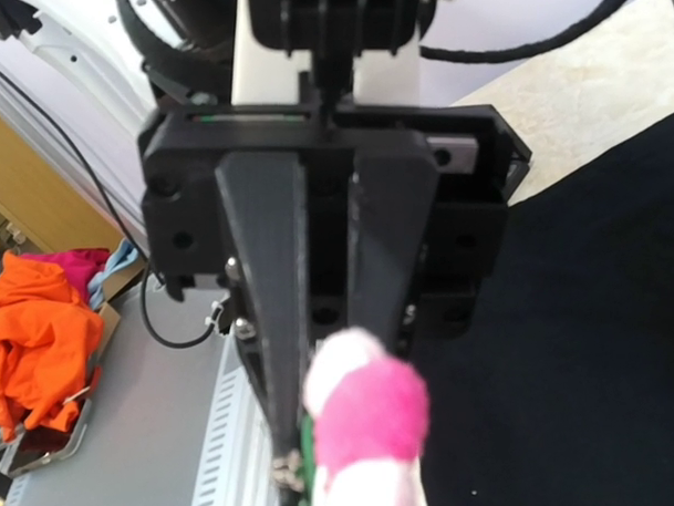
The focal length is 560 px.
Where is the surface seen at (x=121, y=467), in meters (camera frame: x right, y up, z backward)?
(-0.217, -0.217, -0.527)

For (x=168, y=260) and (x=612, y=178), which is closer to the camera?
(x=168, y=260)

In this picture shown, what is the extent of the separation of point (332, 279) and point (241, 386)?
0.39 metres

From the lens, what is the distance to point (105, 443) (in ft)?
1.90

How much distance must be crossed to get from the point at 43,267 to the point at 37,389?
0.622 feet

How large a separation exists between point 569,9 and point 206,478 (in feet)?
2.07

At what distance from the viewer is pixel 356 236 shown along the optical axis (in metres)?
0.12

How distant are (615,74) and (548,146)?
10.7cm

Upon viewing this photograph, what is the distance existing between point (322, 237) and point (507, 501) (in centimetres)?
21.9

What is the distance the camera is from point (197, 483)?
17.44 inches

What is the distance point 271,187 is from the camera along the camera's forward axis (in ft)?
0.41

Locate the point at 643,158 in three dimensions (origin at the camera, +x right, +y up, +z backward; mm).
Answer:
(231, 71, -392)

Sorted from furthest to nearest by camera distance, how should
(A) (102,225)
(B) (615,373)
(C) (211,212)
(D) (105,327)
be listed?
(A) (102,225) > (D) (105,327) > (B) (615,373) > (C) (211,212)

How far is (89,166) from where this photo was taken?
2.330ft

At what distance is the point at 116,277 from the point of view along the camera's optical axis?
83.0cm

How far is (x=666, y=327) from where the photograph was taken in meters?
0.29

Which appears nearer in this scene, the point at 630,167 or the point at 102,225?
the point at 630,167

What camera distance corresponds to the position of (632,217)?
362 mm

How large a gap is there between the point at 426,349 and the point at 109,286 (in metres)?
0.59

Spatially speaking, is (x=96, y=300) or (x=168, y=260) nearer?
(x=168, y=260)

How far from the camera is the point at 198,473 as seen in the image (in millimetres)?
452

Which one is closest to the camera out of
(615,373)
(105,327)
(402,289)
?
(402,289)

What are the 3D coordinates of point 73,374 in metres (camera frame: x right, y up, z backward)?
(-0.328, -0.152, -0.655)
